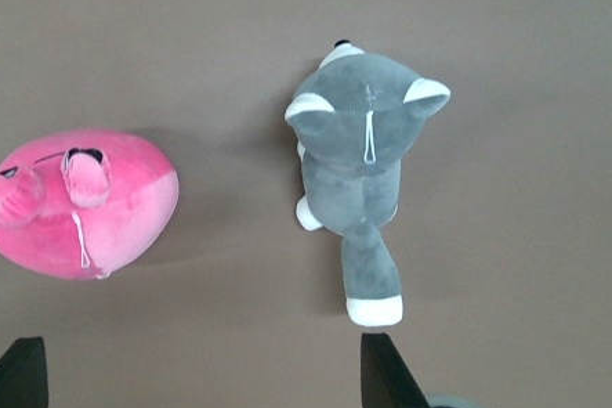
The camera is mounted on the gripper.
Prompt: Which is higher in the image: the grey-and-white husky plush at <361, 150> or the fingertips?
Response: The grey-and-white husky plush at <361, 150>

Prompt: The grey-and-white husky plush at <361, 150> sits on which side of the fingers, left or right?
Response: Right

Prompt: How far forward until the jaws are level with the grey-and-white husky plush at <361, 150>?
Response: Approximately 30.5 cm

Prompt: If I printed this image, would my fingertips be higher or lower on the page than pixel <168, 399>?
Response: Higher

